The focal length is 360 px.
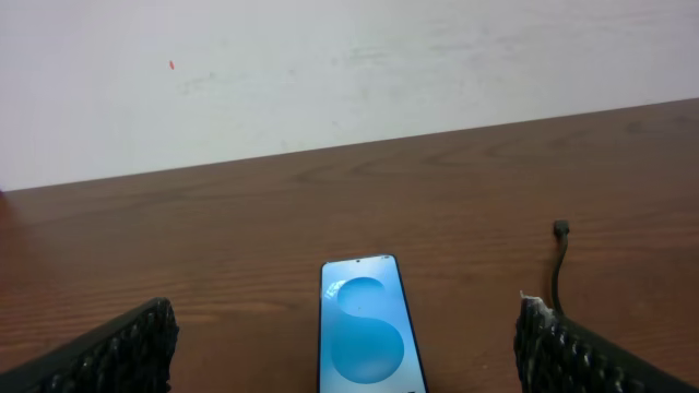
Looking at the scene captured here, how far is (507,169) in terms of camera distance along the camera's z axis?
48.9 cm

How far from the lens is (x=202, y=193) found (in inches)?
20.55

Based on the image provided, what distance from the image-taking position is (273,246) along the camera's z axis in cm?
40.0

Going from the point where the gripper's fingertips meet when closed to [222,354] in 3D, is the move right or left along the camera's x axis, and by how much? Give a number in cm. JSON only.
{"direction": "left", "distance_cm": 10.5}

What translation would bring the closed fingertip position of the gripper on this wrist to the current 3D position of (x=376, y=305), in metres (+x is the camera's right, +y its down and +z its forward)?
(0.021, 0.058, 0.204)

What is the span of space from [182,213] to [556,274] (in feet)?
1.472

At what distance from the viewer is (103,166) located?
1.946 ft

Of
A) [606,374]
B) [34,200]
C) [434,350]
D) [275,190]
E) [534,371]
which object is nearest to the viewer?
[606,374]

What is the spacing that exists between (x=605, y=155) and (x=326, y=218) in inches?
15.89

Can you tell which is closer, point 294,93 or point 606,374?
point 606,374

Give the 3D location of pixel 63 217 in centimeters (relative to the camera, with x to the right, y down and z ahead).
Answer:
(-41.6, 3.0, 50.6)

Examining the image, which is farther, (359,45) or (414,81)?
(414,81)

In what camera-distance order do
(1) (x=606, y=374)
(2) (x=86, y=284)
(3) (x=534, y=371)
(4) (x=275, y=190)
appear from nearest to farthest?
1. (1) (x=606, y=374)
2. (3) (x=534, y=371)
3. (2) (x=86, y=284)
4. (4) (x=275, y=190)

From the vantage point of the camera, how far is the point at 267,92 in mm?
561

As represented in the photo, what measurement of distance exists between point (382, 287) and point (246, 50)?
41.1 cm

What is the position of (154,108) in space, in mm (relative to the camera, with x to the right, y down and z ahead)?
(-312, -140, 555)

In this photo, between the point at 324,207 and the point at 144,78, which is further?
the point at 144,78

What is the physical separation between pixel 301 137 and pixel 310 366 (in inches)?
16.15

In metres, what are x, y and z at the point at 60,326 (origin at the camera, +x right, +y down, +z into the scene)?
(-0.273, 0.122, 0.329)

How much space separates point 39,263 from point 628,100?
3.061 feet

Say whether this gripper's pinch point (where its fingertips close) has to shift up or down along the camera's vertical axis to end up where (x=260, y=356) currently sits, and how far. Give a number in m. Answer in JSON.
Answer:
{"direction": "down", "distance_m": 0.093}

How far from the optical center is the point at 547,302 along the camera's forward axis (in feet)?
0.965

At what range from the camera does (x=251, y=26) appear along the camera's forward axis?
51.3cm

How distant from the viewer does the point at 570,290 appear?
30.2cm

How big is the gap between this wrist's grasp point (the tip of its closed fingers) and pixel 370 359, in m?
0.185

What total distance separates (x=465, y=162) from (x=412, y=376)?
0.350 metres

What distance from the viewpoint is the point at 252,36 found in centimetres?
52.0
